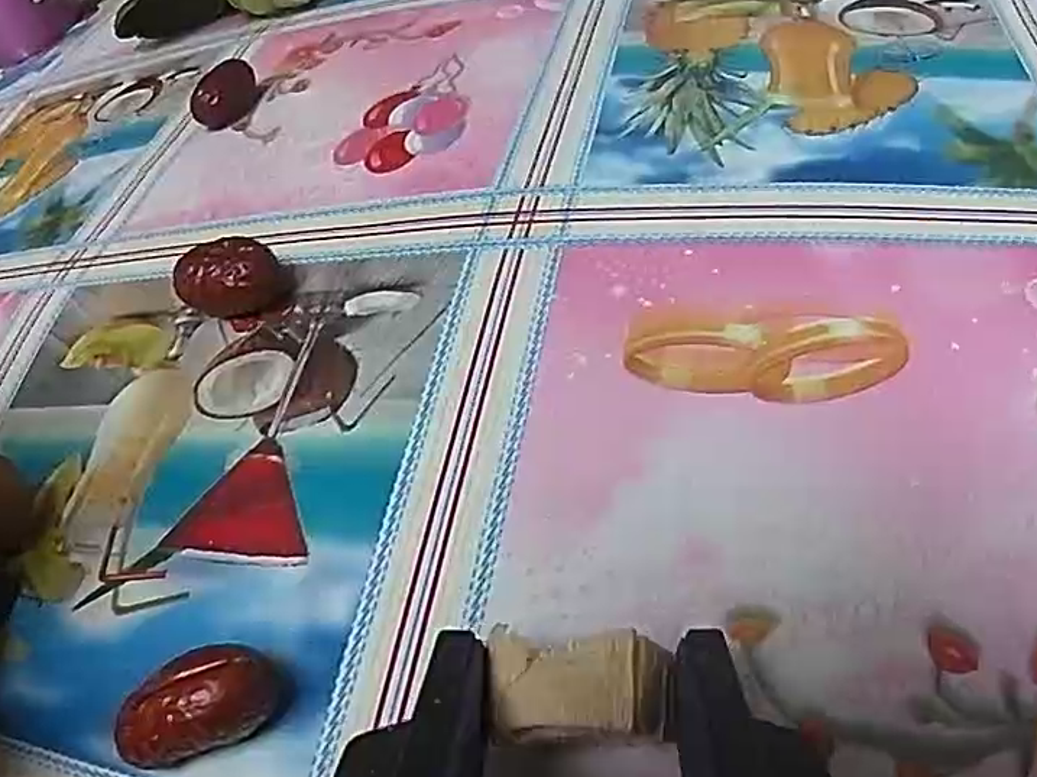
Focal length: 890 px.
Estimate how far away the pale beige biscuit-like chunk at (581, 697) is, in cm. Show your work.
True size: about 1.4 cm
Edge pixels: (581, 635), (581, 742)
Apparent size = 742 - 635 = 107 px
Distance from the camera = focal length * true size / apparent size = 890 * 1.4 / 107 = 11.6 cm
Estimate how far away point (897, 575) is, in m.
0.134
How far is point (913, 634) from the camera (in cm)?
12.7
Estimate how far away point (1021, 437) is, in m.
0.145
